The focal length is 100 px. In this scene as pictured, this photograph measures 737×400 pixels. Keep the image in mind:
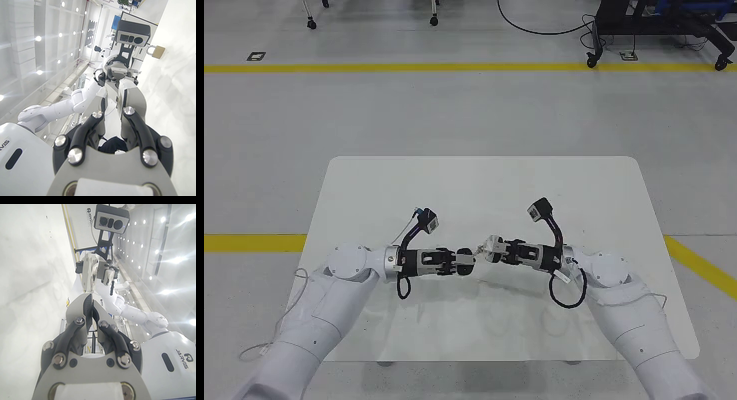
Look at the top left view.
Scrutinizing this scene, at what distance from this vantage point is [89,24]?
18.316ft

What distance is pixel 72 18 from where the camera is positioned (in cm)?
474.2

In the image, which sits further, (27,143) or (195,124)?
(27,143)

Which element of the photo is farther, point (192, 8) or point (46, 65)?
point (46, 65)

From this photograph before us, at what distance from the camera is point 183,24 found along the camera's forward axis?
26.0cm

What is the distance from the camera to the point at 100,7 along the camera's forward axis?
16.751 ft

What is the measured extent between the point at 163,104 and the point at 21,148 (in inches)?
20.29

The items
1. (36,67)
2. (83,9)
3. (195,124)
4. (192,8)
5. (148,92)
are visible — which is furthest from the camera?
(83,9)

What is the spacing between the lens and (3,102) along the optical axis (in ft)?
11.60

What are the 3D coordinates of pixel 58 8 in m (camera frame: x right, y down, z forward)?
(-1.619, -3.592, 3.706)

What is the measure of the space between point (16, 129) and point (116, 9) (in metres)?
6.93

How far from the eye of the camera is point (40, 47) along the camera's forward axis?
12.701 ft

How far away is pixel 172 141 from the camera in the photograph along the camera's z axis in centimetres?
23.0

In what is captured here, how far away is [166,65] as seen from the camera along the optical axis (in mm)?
314

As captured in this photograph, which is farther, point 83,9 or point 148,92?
point 83,9

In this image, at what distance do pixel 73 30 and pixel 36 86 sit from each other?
3467 millimetres

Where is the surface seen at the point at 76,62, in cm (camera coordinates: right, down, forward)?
(-140.7, -229.0, 642.3)

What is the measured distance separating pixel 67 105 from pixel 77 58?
6.60 m

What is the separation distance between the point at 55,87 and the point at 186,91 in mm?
6097

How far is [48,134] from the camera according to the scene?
5.59 meters

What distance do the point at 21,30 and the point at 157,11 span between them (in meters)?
4.02

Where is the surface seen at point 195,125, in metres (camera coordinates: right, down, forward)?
(0.189, 0.054, 0.178)

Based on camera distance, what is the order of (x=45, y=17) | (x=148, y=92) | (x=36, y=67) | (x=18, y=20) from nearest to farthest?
(x=148, y=92)
(x=18, y=20)
(x=45, y=17)
(x=36, y=67)
